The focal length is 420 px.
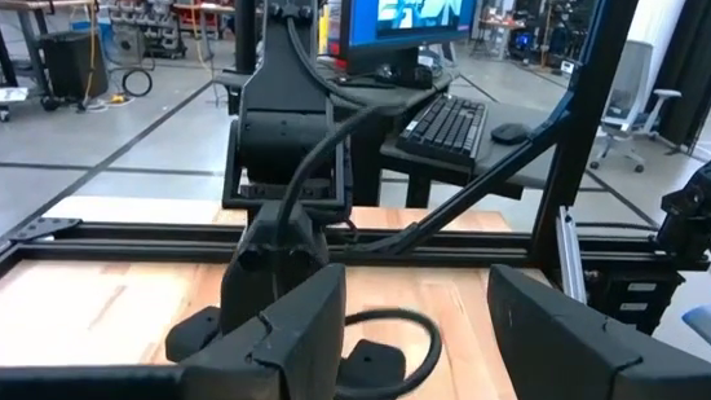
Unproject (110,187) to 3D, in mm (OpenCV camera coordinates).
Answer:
(-1387, -72, 2451)

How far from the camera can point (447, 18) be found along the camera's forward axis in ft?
3.23

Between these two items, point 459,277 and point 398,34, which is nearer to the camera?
point 459,277

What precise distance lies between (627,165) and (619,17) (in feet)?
10.70

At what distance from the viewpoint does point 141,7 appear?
4323 mm

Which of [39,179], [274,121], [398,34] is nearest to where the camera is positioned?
[274,121]

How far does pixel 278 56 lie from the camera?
0.27 metres

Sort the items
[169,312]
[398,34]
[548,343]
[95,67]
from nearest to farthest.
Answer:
[548,343] → [169,312] → [398,34] → [95,67]

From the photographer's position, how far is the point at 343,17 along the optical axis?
0.72 metres

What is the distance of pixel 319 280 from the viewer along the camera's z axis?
0.09 m

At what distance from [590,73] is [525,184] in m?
0.26

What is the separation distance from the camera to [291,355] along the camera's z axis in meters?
0.06

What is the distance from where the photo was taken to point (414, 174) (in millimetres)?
797

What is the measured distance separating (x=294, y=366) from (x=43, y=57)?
4.42 meters

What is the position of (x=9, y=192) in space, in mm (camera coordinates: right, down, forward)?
(-1845, -40, 2335)

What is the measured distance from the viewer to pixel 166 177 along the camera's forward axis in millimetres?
2601

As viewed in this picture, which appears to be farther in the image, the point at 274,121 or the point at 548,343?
the point at 274,121

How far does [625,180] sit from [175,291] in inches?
124.61

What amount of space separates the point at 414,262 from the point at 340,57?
1.289 ft

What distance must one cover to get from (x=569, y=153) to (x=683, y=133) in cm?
397.7

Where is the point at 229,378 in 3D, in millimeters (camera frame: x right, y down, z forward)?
(-13, 19, 44)

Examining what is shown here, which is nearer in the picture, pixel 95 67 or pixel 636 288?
pixel 636 288

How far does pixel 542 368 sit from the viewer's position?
2.99 inches
